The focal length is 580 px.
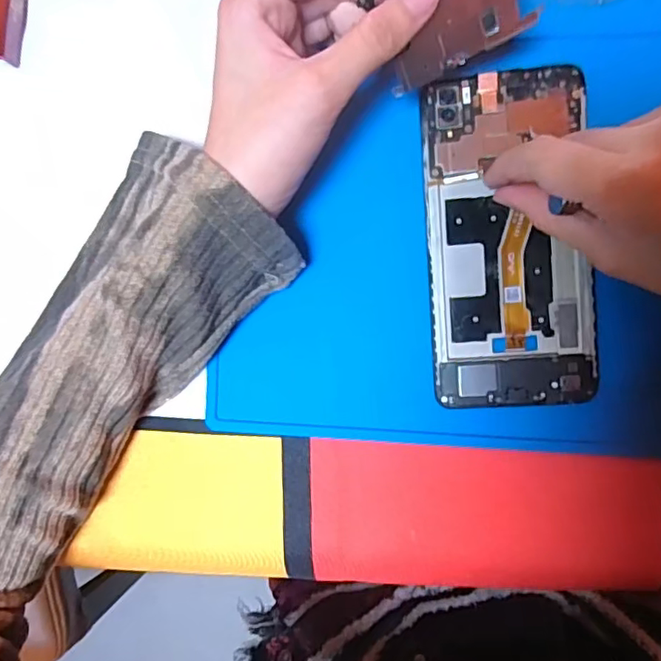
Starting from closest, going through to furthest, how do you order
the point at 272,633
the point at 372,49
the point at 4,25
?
1. the point at 372,49
2. the point at 4,25
3. the point at 272,633

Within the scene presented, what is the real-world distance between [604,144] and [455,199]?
76mm

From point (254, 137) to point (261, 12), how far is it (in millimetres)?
46

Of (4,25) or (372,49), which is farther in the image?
(4,25)

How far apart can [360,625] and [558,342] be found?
0.808 ft

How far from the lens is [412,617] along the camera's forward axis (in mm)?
382

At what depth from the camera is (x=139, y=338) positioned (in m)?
0.247

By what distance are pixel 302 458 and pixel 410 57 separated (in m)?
0.185

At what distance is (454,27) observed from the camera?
24.4 centimetres

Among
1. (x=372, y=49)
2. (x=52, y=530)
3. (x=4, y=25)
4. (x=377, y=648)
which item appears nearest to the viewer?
(x=372, y=49)

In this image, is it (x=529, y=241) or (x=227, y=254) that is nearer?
(x=227, y=254)

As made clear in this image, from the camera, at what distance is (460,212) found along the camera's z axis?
27.7 cm

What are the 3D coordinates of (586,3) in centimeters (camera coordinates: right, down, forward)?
(11.3, -14.5, 27.7)

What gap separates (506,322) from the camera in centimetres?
27.4

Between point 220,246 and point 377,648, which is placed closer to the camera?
point 220,246

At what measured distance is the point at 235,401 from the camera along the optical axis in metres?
0.286

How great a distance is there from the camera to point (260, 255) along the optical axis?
25.0cm

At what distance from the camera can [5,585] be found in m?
0.252

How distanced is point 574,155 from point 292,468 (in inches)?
7.15

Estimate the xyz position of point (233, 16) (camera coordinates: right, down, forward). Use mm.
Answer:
(-38, -119, 230)

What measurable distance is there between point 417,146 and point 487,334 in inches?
3.71

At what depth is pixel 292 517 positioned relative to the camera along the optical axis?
28.4 centimetres

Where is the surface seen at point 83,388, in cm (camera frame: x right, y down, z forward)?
(-10.7, 2.6, 24.3)
